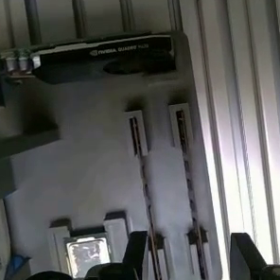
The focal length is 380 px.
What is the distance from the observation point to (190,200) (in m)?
0.310

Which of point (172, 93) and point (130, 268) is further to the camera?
point (172, 93)

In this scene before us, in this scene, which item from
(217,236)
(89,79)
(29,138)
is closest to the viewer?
(29,138)

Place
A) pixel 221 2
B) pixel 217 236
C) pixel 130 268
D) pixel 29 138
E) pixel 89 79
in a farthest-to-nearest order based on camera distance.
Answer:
1. pixel 217 236
2. pixel 221 2
3. pixel 89 79
4. pixel 29 138
5. pixel 130 268

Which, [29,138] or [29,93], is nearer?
[29,138]

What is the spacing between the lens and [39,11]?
0.308 meters

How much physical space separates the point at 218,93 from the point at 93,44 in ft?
0.396

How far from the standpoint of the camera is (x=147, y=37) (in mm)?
229

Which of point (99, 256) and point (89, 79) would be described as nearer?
point (89, 79)

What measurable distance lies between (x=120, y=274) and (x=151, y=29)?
233 mm

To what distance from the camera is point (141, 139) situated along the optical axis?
287 millimetres

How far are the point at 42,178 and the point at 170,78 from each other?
0.436 feet

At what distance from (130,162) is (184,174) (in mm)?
46

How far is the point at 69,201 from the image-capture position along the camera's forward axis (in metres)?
0.315

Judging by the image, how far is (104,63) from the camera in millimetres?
241

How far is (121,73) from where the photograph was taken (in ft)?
0.875

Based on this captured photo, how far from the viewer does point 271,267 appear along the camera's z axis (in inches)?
4.48

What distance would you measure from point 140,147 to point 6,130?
4.48 inches

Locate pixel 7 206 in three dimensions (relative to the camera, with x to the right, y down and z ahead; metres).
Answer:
(-0.110, 0.055, 0.320)

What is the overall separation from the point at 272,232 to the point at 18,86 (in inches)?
9.59

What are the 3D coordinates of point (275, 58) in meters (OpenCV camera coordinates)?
(0.111, -0.067, 0.297)

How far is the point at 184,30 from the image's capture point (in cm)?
30.0

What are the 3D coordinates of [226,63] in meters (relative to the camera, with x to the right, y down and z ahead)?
(0.071, -0.062, 0.301)
